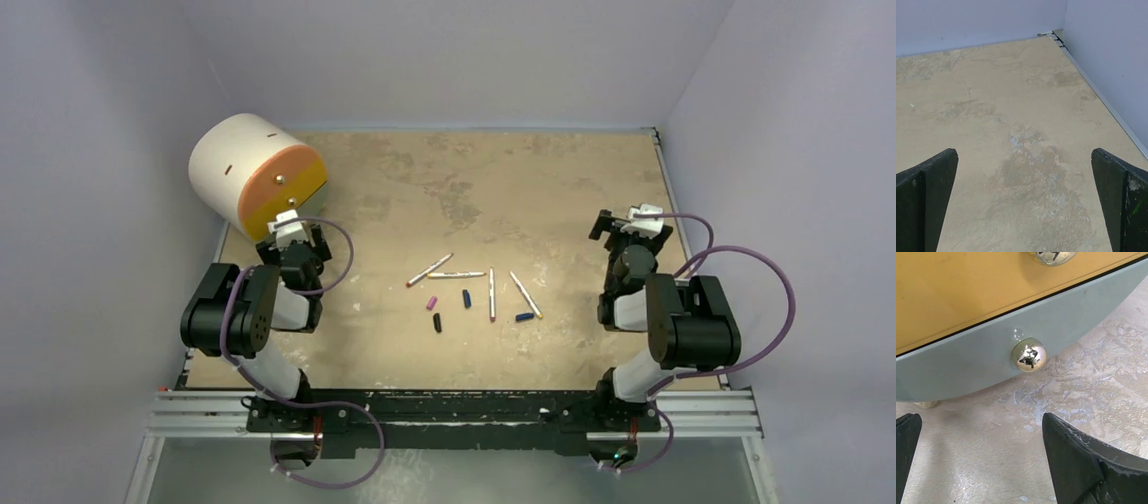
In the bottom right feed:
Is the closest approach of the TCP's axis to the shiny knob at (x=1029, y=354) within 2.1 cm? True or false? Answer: false
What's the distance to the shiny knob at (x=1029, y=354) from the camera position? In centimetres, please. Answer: 14.5
